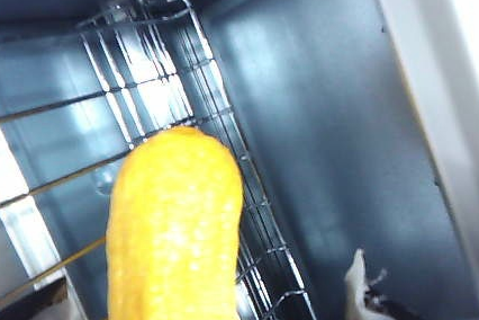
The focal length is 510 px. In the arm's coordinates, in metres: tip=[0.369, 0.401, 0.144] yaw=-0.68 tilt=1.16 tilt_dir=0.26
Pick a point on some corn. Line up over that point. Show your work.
Corn: at (171, 264)
Spot straight below the gripper: (212, 291)
Error right in the picture ~ 0.000 m
Error up in the picture ~ 0.010 m
Picture right, in the arm's axes = (cos(yaw), sin(yaw)) = (cos(-0.68), sin(-0.68)) = (0.778, -0.629)
Picture up, in the arm's axes = (-sin(yaw), cos(yaw)) = (0.629, 0.778)
Move = error right * picture right + error up * picture up = 0.000 * (0.778, -0.629) + 0.010 * (0.629, 0.778) = (0.006, 0.008) m
Target = tip + move = (0.369, 0.401) + (0.006, 0.008) = (0.375, 0.409) m
Distance to move = sqrt(0.006**2 + 0.008**2) = 0.010 m
Lined up before moving (within 0.02 m)? 0.010 < 0.02, so yes
